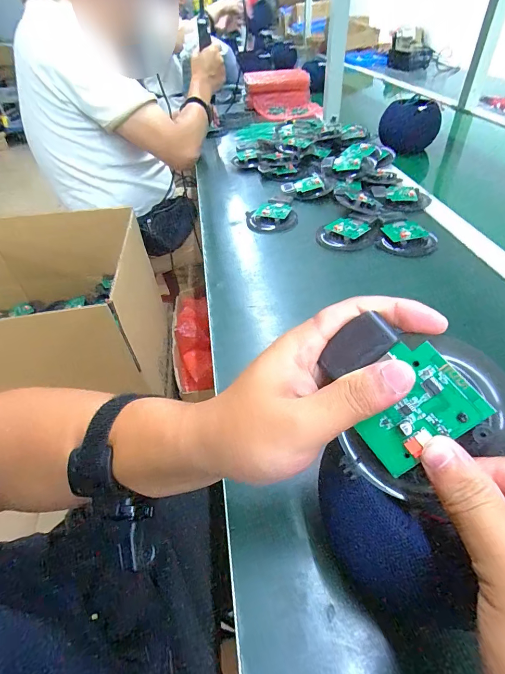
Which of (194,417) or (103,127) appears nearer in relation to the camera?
(194,417)

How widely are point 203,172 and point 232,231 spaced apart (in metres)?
0.28

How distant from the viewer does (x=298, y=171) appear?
775 mm

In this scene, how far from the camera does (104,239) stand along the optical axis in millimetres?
850

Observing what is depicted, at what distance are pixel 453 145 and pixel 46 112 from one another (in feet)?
3.73

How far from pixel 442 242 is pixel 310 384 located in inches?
17.56

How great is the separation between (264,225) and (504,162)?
3.012ft

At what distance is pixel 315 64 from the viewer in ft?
3.97

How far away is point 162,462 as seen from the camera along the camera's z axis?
0.726 ft

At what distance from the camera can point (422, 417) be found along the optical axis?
181 mm

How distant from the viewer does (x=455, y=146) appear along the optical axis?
108.8 cm

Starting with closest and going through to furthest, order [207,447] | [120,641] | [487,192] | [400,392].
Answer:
[400,392]
[207,447]
[120,641]
[487,192]

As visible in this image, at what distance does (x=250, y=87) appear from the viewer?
3.858 feet

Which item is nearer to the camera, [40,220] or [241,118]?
[40,220]

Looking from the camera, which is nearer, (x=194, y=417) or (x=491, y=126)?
(x=194, y=417)

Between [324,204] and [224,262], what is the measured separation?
0.792ft

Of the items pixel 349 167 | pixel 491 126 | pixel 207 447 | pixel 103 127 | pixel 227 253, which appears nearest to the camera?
pixel 207 447

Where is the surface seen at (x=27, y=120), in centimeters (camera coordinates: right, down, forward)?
(-49.8, -47.8, 76.7)

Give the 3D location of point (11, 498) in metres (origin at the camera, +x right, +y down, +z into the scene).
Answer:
(-0.195, 0.130, 0.281)

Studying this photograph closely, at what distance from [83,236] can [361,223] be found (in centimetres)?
65.2

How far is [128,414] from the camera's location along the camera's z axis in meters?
0.24

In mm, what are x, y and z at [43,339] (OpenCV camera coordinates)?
(-354, 4, 589)

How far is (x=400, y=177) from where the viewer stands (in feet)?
2.26
